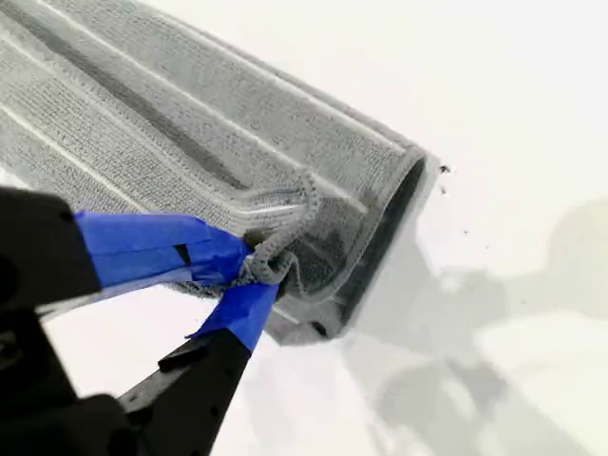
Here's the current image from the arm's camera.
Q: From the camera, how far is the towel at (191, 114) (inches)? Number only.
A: 6.9
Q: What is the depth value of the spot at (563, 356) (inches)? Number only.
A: 6.1
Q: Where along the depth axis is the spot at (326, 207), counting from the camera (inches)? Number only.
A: 6.4
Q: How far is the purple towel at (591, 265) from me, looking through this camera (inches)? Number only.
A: not in the image
